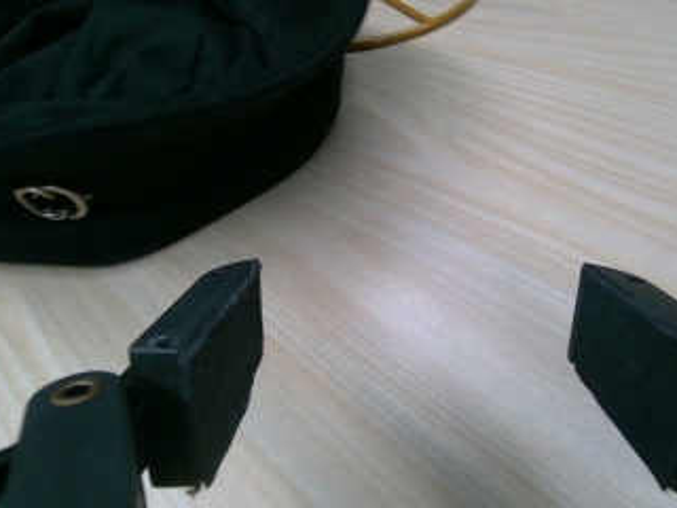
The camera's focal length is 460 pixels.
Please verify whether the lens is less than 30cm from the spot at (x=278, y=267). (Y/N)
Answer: Y.
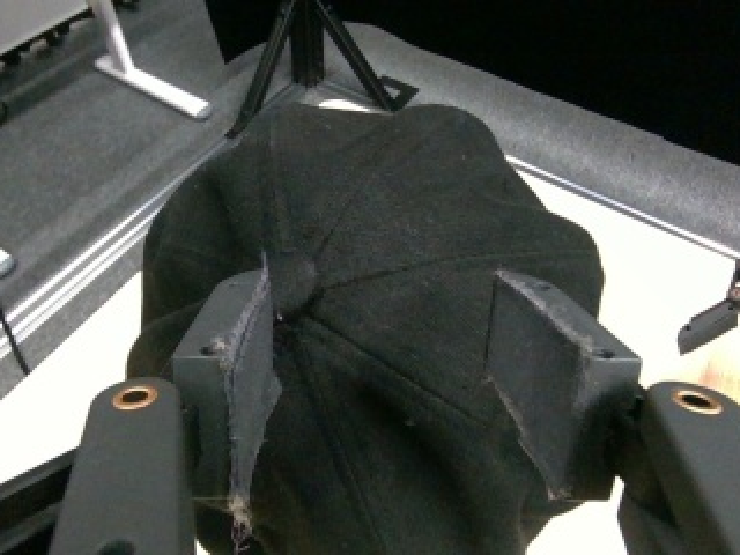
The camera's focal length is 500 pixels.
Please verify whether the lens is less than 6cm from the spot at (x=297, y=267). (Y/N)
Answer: N.
